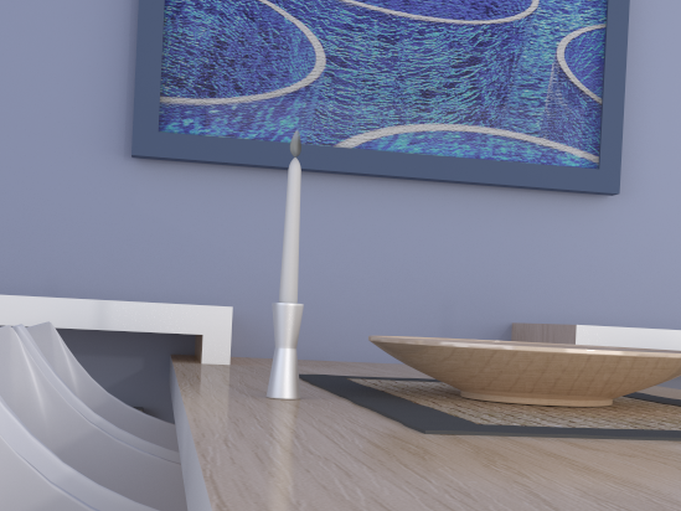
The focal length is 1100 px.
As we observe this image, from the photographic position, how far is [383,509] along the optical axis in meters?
0.60

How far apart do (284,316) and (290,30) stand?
1.50m

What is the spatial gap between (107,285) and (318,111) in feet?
2.21

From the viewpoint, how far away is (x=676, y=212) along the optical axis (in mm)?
2984

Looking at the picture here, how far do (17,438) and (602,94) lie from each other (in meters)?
2.12

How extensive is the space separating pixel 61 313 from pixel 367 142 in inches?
36.0

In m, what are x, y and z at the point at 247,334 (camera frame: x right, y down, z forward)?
(-0.23, 0.20, 2.78)

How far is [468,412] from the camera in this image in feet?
4.27

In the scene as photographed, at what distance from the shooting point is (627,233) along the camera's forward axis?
2958mm

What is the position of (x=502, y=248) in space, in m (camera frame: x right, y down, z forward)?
(0.43, -0.02, 2.90)

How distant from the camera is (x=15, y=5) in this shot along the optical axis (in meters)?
2.73

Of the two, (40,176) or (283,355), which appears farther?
(40,176)

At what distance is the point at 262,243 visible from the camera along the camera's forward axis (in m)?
2.80

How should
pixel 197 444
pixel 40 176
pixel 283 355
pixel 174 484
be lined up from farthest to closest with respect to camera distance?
pixel 40 176 → pixel 174 484 → pixel 283 355 → pixel 197 444

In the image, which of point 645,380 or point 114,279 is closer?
point 645,380

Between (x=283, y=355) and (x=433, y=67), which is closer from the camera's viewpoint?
(x=283, y=355)

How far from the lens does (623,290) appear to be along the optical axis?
9.67 ft

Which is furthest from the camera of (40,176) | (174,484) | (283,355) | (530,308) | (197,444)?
(530,308)

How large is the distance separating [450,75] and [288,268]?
1.52 m

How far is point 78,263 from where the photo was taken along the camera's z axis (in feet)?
8.93

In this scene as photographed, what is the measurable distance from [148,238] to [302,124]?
0.47m

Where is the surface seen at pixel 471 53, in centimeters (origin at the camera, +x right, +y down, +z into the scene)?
(34, -51, 284)

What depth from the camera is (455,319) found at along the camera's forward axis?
2868 mm
